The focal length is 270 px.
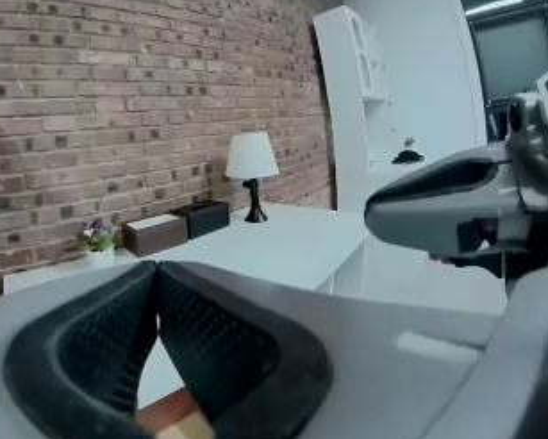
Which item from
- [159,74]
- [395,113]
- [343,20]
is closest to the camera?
[159,74]

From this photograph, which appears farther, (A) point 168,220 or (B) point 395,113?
(B) point 395,113

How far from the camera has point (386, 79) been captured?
102.89 inches

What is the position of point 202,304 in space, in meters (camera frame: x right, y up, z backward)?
(-0.022, -0.029, -0.090)

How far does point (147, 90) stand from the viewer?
857 mm

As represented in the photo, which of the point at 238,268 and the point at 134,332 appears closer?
the point at 134,332

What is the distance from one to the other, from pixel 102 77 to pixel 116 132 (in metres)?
0.21

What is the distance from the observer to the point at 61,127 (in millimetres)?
626

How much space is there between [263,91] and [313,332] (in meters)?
1.55

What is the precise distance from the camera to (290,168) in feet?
5.70

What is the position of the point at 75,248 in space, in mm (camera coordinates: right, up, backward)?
(-626, -140, -754)

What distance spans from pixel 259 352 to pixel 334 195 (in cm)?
232.3

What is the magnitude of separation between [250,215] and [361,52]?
5.146 feet

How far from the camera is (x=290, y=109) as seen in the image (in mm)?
1686

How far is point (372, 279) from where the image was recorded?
1720 millimetres

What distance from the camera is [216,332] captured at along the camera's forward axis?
8.8 centimetres

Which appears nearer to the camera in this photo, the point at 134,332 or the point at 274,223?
the point at 134,332

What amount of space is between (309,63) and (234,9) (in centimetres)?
82.6

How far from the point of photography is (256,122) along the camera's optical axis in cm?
141.8

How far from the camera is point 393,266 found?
1.89 meters

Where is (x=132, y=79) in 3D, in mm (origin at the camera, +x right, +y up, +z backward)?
(-488, 503, -797)

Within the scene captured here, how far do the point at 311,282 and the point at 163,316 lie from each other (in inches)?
26.53

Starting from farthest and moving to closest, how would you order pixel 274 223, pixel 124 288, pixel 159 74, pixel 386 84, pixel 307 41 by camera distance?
pixel 386 84 → pixel 307 41 → pixel 274 223 → pixel 159 74 → pixel 124 288
